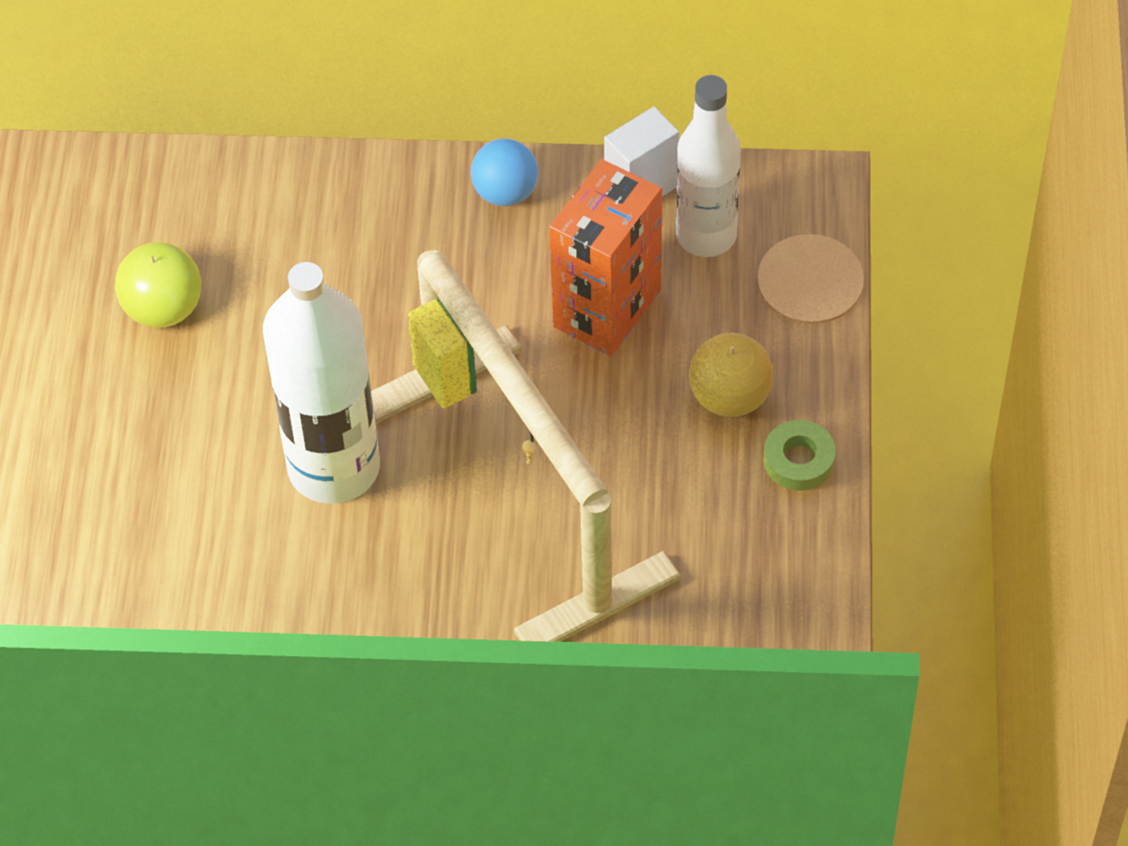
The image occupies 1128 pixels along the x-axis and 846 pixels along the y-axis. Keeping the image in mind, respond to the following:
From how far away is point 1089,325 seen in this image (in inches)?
112.80

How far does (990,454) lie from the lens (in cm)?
380.3

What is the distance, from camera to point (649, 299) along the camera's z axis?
3.168m

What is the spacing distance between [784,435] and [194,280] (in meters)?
0.587

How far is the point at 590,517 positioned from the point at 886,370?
109.8cm

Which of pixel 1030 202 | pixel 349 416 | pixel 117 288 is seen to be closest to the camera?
pixel 349 416

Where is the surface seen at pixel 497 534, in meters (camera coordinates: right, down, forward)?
(-0.062, 0.104, 3.045)

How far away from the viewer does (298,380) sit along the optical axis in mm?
2889

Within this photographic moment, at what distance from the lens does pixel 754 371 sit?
305.7 centimetres

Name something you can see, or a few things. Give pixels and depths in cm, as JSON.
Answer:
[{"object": "box", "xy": [606, 257], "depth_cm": 300.9}, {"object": "bottle", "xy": [321, 388], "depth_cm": 289.9}]

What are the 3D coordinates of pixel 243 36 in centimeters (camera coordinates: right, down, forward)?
(-40.8, -49.3, 415.7)

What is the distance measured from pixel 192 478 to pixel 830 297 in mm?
642

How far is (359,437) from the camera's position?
2994 mm

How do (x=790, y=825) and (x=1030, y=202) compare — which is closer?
(x=790, y=825)

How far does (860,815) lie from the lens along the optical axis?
2.716 m

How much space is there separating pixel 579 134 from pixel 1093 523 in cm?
141.0

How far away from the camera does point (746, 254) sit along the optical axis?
3.210 m

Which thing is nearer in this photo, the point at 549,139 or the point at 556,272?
the point at 556,272
